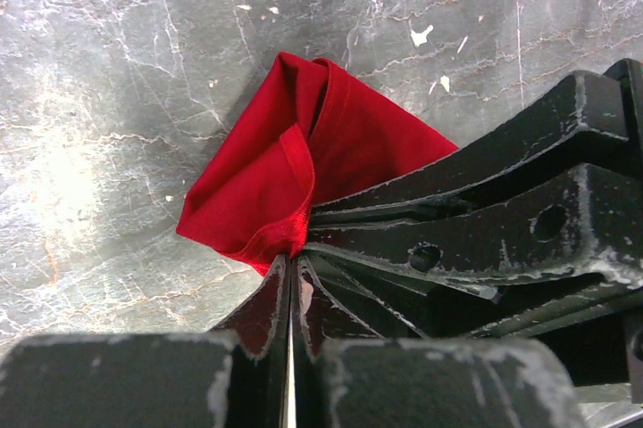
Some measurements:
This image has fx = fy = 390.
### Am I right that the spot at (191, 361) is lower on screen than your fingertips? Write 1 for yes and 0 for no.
1

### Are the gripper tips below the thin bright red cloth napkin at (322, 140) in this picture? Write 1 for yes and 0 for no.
1

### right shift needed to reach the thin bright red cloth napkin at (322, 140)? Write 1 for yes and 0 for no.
1

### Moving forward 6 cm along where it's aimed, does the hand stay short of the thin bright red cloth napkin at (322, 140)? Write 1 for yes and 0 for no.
0

